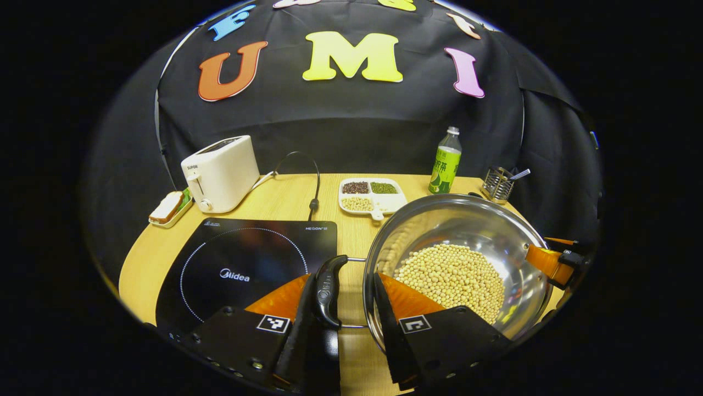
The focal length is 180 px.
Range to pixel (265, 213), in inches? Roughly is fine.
It's about 14 in away.
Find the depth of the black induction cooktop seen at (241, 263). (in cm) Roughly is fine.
That's 19 cm.
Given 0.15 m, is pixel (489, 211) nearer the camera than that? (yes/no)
no
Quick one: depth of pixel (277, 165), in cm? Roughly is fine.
I'd say 59 cm.
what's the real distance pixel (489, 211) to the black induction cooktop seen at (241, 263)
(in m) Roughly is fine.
They're about 0.36 m apart.
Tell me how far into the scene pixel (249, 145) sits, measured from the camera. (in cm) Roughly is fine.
Around 43 cm.
